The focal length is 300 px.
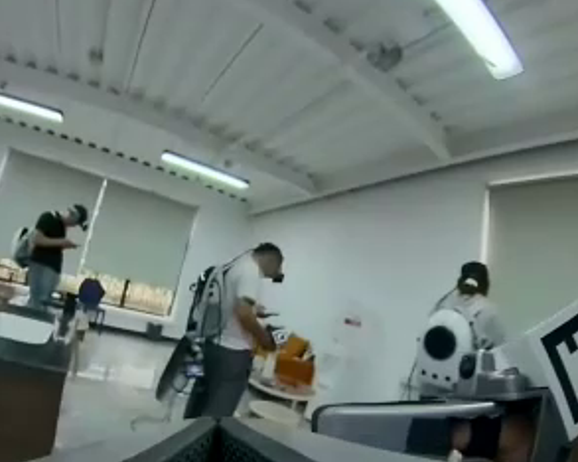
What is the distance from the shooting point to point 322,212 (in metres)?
4.285

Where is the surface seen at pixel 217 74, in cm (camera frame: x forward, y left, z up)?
(251.7, 57.6, 142.6)

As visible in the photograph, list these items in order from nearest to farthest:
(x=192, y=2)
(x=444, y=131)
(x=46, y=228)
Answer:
(x=192, y=2) < (x=46, y=228) < (x=444, y=131)

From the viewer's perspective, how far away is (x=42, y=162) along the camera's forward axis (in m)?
3.843

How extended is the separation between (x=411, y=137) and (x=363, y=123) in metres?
0.492

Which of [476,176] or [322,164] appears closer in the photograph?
[476,176]

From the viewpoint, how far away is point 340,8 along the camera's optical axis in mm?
1776

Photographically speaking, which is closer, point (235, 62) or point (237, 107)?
point (235, 62)

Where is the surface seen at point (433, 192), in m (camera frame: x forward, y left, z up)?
(3.130, -1.503, 0.414)

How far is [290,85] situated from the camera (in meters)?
2.593

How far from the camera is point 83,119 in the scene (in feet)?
11.127

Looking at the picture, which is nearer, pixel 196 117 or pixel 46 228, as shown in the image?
pixel 46 228

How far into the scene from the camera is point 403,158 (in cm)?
325.1

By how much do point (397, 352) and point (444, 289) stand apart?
0.749 metres

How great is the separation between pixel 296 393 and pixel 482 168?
2681 mm

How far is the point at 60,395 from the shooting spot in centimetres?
60.6

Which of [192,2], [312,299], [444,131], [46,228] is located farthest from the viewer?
[312,299]

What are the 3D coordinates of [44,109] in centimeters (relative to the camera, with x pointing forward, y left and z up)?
(250.4, 257.5, 146.0)

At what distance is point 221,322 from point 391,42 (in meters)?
2.167

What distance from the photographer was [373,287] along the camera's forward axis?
329.4cm

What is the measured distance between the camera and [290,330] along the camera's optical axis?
3.998m

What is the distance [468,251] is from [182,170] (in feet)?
13.882

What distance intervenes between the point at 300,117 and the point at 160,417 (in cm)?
305.4
